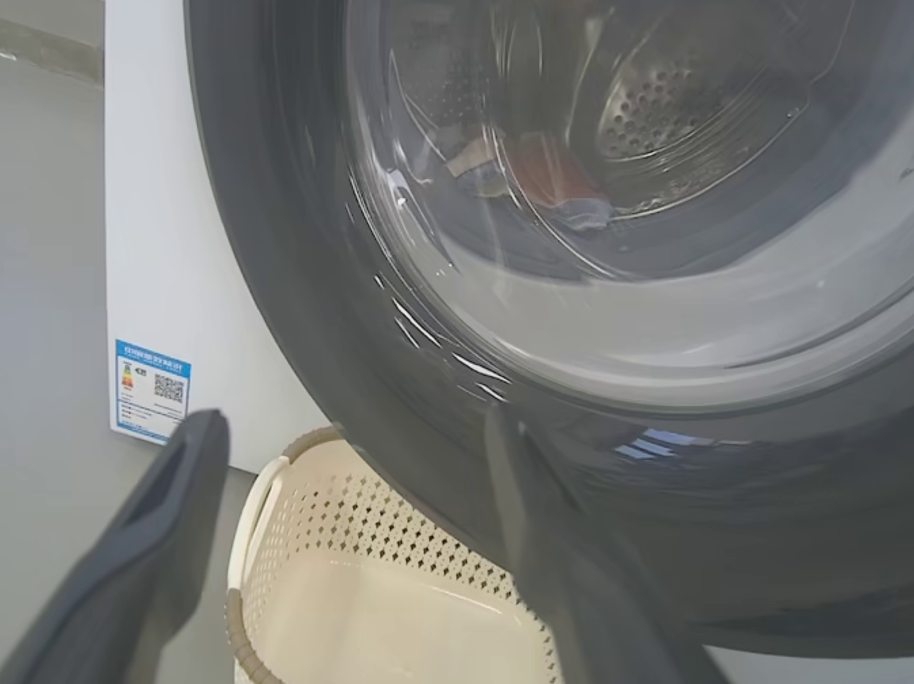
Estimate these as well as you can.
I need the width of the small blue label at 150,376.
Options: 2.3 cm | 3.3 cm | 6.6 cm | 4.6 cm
6.6 cm
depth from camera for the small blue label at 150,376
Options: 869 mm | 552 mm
552 mm
